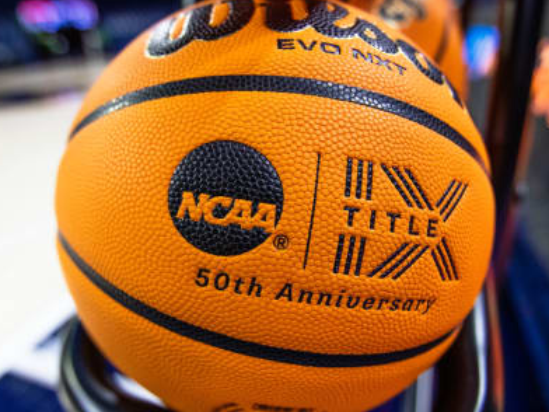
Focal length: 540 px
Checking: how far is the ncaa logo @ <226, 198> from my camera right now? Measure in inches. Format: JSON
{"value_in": 10.5}
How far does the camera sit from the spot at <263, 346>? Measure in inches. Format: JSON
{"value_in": 11.3}
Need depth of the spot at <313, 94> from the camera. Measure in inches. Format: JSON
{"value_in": 11.1}
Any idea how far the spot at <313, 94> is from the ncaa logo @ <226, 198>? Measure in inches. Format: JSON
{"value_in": 2.9}
